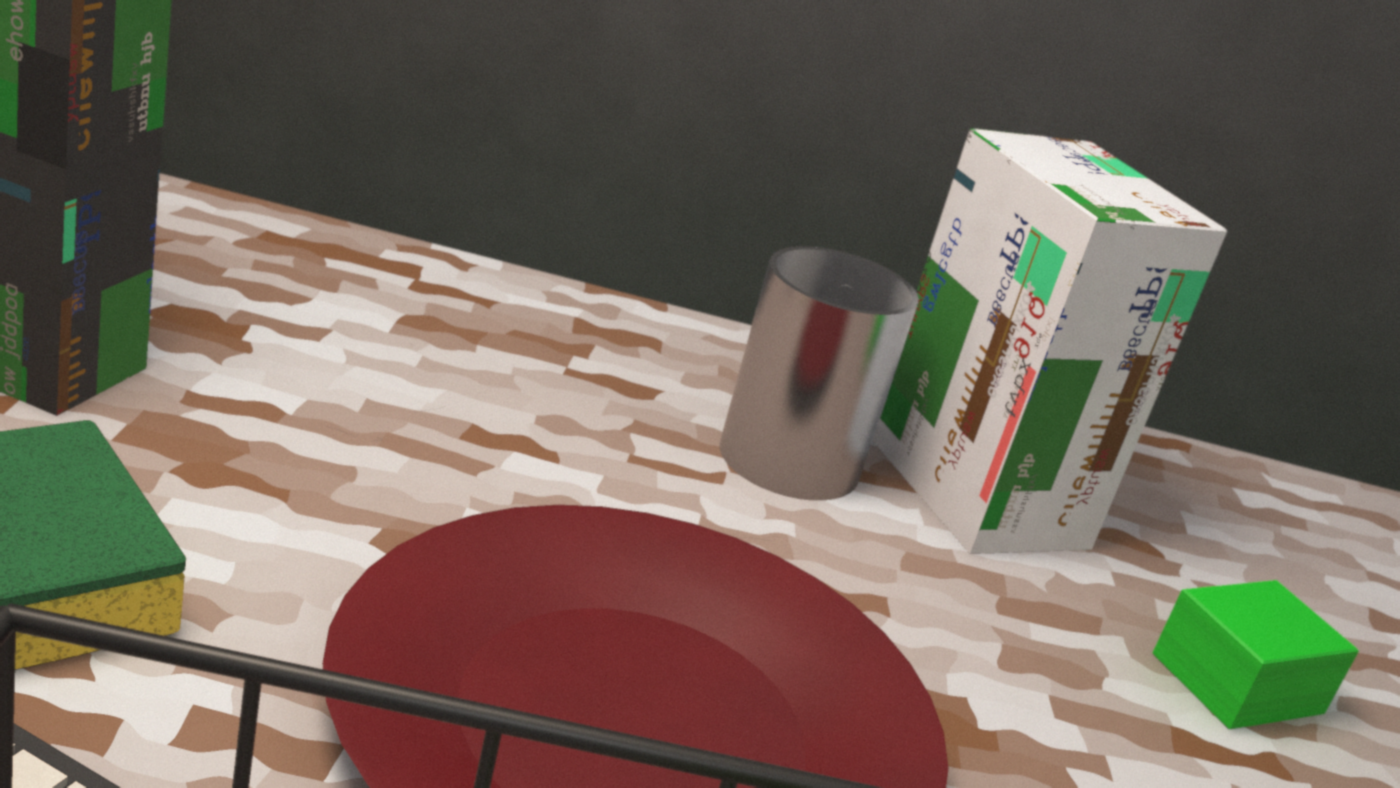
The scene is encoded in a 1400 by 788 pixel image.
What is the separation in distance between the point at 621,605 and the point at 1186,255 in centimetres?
26.9

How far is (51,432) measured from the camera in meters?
0.510

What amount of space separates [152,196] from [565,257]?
0.424 m

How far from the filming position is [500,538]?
543 millimetres

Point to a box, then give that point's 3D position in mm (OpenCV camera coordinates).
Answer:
[1040, 339], at (139, -22, 600)

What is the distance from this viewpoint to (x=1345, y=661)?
580 mm

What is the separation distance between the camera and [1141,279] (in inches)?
23.45

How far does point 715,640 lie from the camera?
1.767ft

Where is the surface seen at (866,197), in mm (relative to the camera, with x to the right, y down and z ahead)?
(107, -126, 946)

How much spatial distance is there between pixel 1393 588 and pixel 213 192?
2.083 ft

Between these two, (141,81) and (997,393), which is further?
(997,393)

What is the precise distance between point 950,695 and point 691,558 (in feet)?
0.359

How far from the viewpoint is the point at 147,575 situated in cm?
46.0

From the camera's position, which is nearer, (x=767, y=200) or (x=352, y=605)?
(x=352, y=605)

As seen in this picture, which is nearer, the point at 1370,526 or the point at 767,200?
the point at 1370,526

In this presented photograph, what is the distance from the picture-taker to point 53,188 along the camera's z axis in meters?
0.532

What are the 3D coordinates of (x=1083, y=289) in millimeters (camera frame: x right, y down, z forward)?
(153, -42, 587)

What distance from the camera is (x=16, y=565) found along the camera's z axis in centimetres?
44.5
